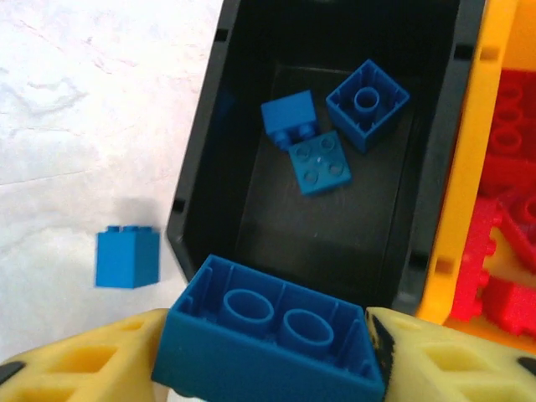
Q: Pushing the hollow blue brick at pixel (365,105) leftward: does that bring it nearer the image centre?
A: yes
Q: Which side of the tall blue brick at pixel (129,249) is the inner side, facing the hollow blue brick at pixel (365,105), in the image, left or right?
A: right
Q: Would cropping away the left half of this picture keep the tall blue brick at pixel (129,249) in view?
A: no
Q: If a scanner read this picture from top to bottom, which of the tall blue brick at pixel (129,249) or the hollow blue brick at pixel (365,105) would get scanned first?
A: the hollow blue brick
